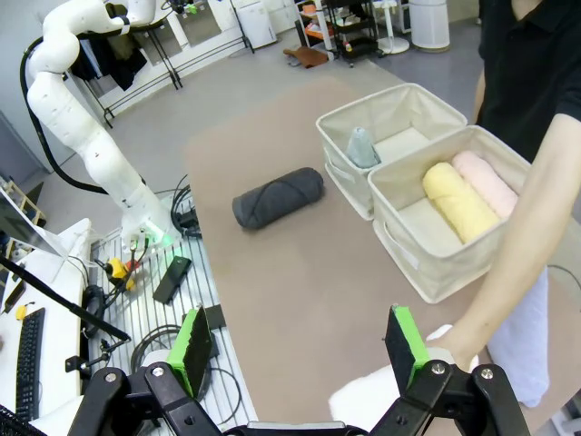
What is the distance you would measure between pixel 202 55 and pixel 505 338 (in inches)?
171.89

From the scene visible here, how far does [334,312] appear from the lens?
581mm

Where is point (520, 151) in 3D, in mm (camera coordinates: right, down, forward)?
(508, -166, 598)

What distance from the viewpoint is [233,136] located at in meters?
1.022

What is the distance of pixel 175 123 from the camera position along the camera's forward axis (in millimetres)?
3079

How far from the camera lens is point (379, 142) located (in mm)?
811

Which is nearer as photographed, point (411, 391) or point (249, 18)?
point (411, 391)

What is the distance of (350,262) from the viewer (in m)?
0.635

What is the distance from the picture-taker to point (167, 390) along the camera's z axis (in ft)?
0.279

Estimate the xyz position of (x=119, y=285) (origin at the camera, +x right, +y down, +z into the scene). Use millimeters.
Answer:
(-526, 182, 902)

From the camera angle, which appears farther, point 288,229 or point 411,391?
point 288,229

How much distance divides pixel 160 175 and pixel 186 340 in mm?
2675

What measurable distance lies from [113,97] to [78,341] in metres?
3.856

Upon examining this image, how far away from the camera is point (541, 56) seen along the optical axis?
424 millimetres

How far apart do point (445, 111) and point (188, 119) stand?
2.866m

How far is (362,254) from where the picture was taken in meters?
0.638

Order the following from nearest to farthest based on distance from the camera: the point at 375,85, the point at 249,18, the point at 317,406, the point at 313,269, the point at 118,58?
the point at 317,406
the point at 313,269
the point at 375,85
the point at 118,58
the point at 249,18

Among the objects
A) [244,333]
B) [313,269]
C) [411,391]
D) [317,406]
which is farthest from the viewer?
[313,269]

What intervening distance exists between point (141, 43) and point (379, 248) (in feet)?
13.287

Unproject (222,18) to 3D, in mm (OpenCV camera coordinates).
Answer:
(-864, -2588, 3506)

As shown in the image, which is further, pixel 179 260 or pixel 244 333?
pixel 179 260

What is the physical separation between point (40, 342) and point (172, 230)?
0.612m

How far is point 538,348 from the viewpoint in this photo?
354 millimetres
